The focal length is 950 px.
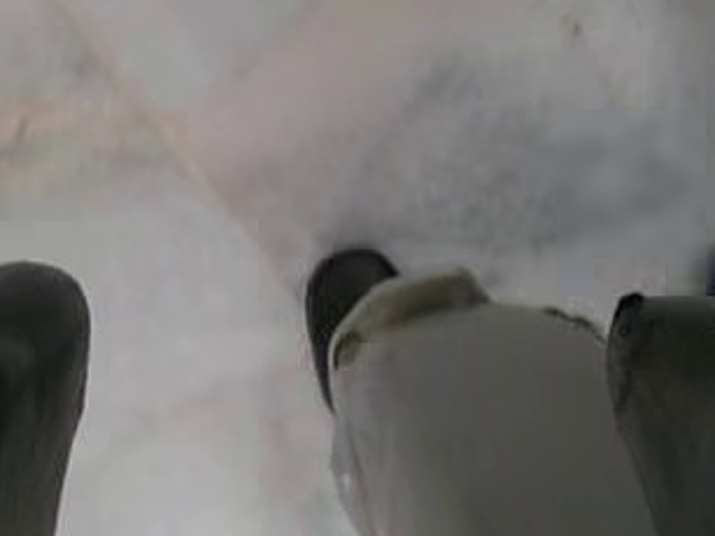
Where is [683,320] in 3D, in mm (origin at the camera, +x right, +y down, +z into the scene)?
(31, 5, 95)

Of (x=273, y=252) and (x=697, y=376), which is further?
(x=273, y=252)

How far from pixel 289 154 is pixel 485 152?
0.129 metres

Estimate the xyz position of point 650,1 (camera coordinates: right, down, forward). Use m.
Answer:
(0.192, -0.176, 0.634)

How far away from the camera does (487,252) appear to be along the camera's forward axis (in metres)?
0.641

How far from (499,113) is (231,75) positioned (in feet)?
0.585

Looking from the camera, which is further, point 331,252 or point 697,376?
point 331,252

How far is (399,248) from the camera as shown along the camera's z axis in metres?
0.636

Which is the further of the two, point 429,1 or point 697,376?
point 429,1

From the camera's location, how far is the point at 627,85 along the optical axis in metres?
0.638

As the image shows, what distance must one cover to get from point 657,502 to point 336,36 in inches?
21.65

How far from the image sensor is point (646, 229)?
0.649 meters

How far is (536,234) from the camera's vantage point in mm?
643

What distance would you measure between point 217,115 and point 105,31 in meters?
0.093

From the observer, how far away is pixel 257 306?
2.073 ft

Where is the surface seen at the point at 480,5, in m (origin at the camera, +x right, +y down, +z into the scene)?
(0.080, -0.172, 0.624)

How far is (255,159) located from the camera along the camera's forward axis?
2.041ft

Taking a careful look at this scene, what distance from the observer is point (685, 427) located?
3.54 inches

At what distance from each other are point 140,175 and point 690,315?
0.555 meters

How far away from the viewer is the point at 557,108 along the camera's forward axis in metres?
0.635

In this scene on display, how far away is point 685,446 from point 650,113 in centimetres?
58.6
